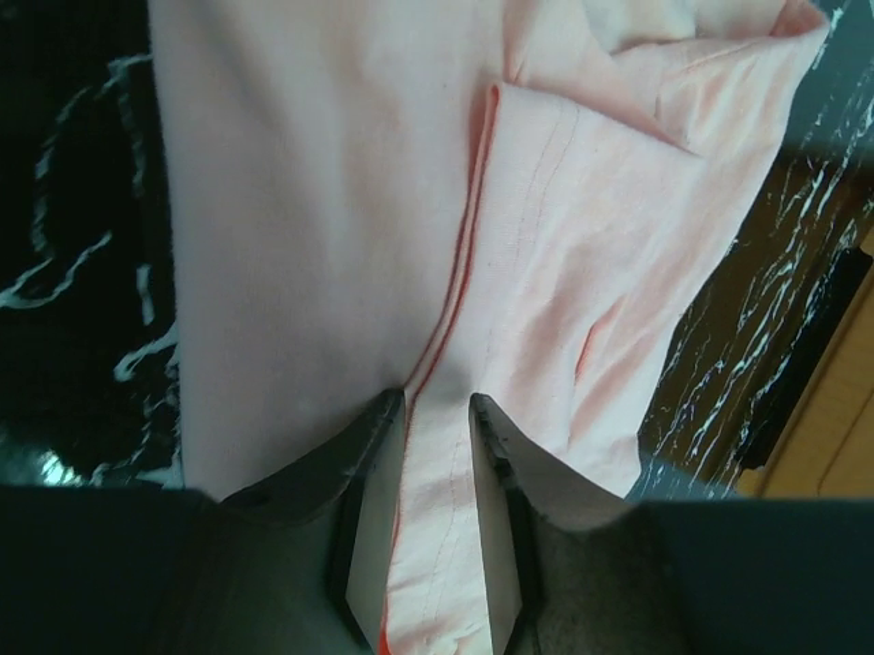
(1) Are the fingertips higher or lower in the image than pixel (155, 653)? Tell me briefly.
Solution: In the image, the fingertips appear higher than pixel (155, 653).
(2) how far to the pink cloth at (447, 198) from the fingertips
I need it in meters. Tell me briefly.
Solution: The gap from the gripper tips to the pink cloth at (447, 198) is around 0.055 m.
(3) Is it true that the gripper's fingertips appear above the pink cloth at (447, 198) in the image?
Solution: No.
